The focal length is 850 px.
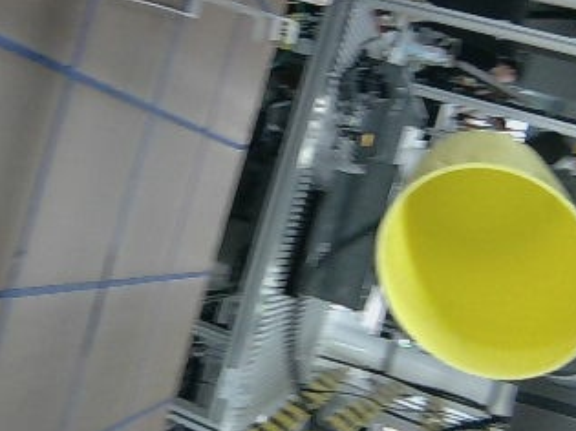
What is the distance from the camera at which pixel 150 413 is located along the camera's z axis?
0.933 m

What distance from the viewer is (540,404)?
23.90 inches

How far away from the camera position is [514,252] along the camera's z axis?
427mm

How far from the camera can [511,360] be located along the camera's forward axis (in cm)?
39.9
